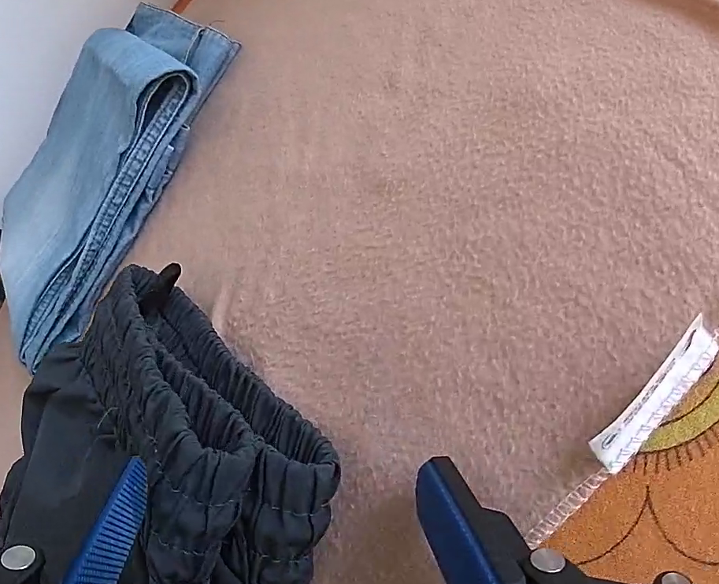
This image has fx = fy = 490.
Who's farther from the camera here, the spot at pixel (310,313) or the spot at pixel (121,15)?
The spot at pixel (121,15).

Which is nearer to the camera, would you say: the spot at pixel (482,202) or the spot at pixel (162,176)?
The spot at pixel (482,202).

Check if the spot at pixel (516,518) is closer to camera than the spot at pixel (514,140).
Yes.

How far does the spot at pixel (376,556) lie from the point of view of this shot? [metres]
0.125 metres.

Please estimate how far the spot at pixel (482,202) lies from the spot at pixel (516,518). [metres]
0.093 metres.

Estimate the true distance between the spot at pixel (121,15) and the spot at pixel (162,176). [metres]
0.350 metres.

